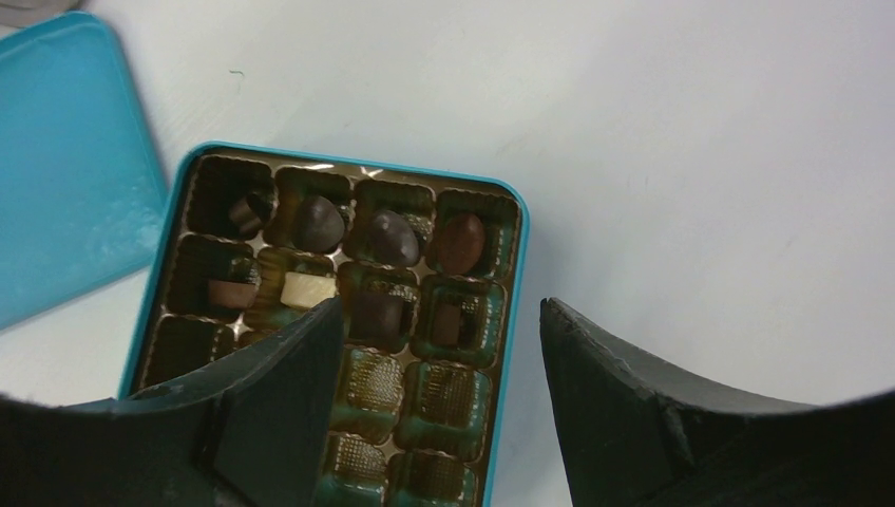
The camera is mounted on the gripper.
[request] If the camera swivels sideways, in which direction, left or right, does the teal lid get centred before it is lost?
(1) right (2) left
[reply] 2
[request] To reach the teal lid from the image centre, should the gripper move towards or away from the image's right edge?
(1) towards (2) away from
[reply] 2
